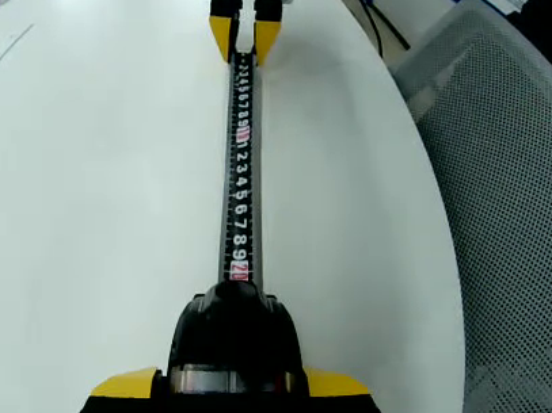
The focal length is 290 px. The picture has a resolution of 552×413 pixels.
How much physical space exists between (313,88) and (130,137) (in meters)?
0.17

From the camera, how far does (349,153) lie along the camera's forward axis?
0.746 ft

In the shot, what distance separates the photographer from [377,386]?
146 millimetres

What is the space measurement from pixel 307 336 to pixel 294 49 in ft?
0.96

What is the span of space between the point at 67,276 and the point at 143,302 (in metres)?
0.06

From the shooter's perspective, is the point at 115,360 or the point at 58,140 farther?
the point at 58,140

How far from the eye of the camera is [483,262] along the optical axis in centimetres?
19.4

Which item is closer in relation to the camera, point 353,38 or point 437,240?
point 437,240

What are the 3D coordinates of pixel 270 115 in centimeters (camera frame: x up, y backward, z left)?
(7.7, -23.5, 0.3)

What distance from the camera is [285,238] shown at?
18.4cm

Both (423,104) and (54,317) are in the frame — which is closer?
(54,317)

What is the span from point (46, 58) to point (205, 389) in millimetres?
430

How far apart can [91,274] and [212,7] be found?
24.3 cm

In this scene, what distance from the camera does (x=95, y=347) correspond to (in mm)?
131

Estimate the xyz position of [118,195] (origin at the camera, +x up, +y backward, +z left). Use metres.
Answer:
(0.009, -0.180, 0.109)

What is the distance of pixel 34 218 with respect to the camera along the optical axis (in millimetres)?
161

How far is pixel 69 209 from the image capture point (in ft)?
0.56

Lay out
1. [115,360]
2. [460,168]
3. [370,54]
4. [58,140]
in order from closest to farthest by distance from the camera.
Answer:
1. [115,360]
2. [58,140]
3. [460,168]
4. [370,54]

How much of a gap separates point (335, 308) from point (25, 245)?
0.730 feet

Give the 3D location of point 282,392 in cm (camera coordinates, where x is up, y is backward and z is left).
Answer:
(-5.2, -7.0, -0.3)

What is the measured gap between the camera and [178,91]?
238 millimetres

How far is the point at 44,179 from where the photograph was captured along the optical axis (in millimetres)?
177

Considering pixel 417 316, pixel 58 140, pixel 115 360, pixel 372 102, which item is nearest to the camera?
pixel 115 360
